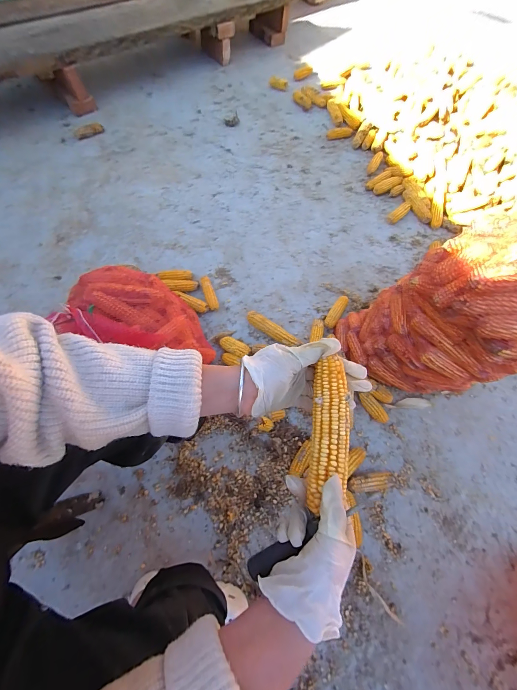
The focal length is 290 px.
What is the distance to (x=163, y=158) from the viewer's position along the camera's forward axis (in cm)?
133.3

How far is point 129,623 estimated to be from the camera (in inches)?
14.12

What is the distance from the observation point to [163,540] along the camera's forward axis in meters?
0.729

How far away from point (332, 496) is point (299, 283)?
0.900 metres

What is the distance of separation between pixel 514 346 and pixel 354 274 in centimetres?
66.7

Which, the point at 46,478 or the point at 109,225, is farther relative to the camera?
the point at 109,225

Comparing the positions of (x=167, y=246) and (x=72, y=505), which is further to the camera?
(x=167, y=246)

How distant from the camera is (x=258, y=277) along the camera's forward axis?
1089 millimetres

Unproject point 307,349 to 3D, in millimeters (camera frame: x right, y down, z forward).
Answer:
(57, 5, 337)

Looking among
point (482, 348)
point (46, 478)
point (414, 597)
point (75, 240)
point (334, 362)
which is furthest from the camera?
point (75, 240)

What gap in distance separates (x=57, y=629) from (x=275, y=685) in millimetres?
292

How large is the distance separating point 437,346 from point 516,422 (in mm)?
632

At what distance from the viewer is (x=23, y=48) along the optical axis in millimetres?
1247

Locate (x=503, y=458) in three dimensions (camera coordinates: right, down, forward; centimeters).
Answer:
(79.2, 36.8, 93.0)

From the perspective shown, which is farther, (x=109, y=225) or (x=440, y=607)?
(x=109, y=225)

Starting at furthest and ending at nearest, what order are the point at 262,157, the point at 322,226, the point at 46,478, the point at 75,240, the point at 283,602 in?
the point at 262,157
the point at 322,226
the point at 75,240
the point at 46,478
the point at 283,602

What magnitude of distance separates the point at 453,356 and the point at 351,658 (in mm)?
752

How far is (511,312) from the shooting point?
53.8 cm

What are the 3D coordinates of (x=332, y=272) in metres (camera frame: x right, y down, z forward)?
(0.292, -0.285, 1.132)

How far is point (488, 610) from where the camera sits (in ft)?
2.497

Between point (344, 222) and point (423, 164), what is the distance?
24.02 inches

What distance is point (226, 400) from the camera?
1.062 feet

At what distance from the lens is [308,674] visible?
66.8 cm
